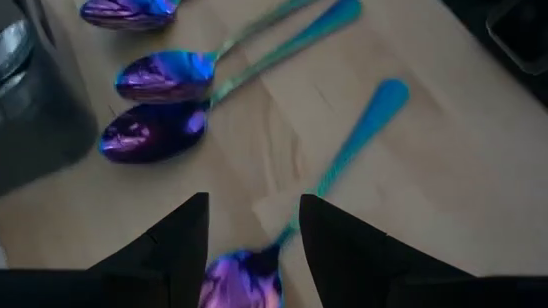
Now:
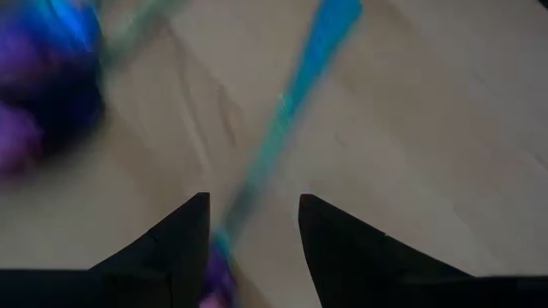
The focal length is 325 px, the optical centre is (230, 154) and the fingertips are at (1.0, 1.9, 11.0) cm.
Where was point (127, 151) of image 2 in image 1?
[215, 168]
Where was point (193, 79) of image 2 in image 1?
[274, 125]
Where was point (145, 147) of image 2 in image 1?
[229, 168]
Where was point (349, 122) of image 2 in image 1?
[390, 177]
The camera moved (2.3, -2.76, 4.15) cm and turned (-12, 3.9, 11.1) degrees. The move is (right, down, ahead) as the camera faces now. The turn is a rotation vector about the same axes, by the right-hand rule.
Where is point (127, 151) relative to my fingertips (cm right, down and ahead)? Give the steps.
Same point in image 1: (215, 168)
Lens distortion: small
With the camera's turn undone = (215, 168) rotated by (12, -3.9, -11.1) degrees = (189, 105)
Parallax in x = 189 - 127 = 62 px
Pixels from centre = 189 - 230 = -41 px
Depth = (focal length * move right - pixels from centre * move ahead) / parallax = (325 * 2.3 - (-41) * 4.15) / 62 = (747.5 - (-170.15)) / 62 = 917.65 / 62 = 14.8 cm
Right of the camera = (x - centre x) * depth / focal length = (127 - 230) * 14.8 / 325 = -4.7 cm
Down from the camera = (y - centre y) * depth / focal length = (151 - 154) * 14.8 / 325 = -0.1 cm
Offset = (right, down, depth) - fingertips = (-4.7, -0.1, 14.8) - (1.0, 1.9, 11.0) = (-5.7, -2.0, 3.8) cm
If I closed now, would that point be between the fingertips? no
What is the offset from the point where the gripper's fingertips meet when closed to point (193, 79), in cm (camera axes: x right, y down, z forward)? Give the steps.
Same point in image 1: (274, 125)
Lens distortion: small
With the camera's turn undone = (274, 125) rotated by (12, -3.9, -11.1) degrees = (240, 49)
Parallax in x = 240 - 193 = 47 px
Pixels from centre = 240 - 230 = 10 px
Depth = (focal length * move right - pixels from centre * move ahead) / parallax = (325 * 2.3 - 10 * 4.15) / 47 = (747.5 - 41.5) / 47 = 706 / 47 = 15.0 cm
Right of the camera = (x - centre x) * depth / focal length = (193 - 230) * 15.0 / 325 = -1.7 cm
Down from the camera = (y - centre y) * depth / focal length = (79 - 154) * 15.0 / 325 = -3.5 cm
Offset = (right, down, depth) - fingertips = (-1.7, -3.5, 15.0) - (1.0, 1.9, 11.0) = (-2.7, -5.4, 4.0) cm
If I closed now, would that point be between the fingertips? no
